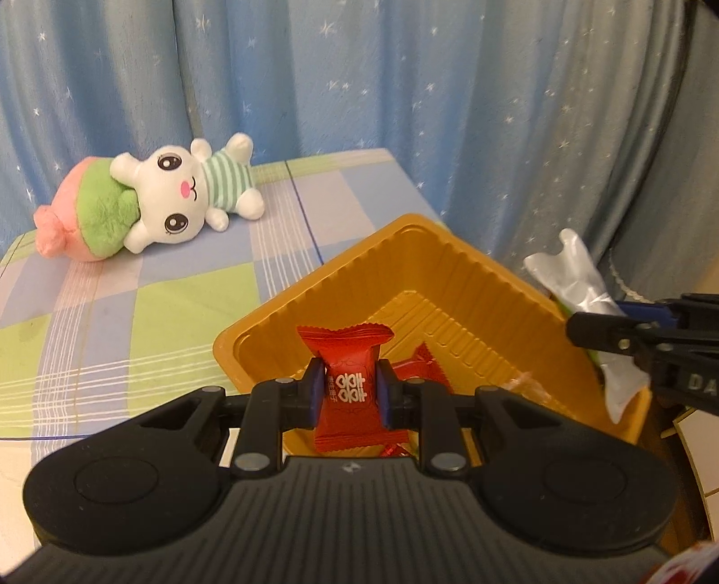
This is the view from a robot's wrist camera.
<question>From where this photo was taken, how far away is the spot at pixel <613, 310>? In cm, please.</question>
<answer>13.9 centimetres</answer>
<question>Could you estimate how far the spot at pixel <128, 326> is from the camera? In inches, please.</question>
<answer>11.8 inches</answer>
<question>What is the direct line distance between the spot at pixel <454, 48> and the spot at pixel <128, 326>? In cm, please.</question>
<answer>72.2 centimetres</answer>
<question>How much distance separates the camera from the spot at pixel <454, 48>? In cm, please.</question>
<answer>52.9 centimetres</answer>
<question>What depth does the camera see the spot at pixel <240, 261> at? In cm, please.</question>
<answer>36.4 centimetres</answer>
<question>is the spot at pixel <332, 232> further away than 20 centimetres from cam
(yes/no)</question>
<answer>yes</answer>
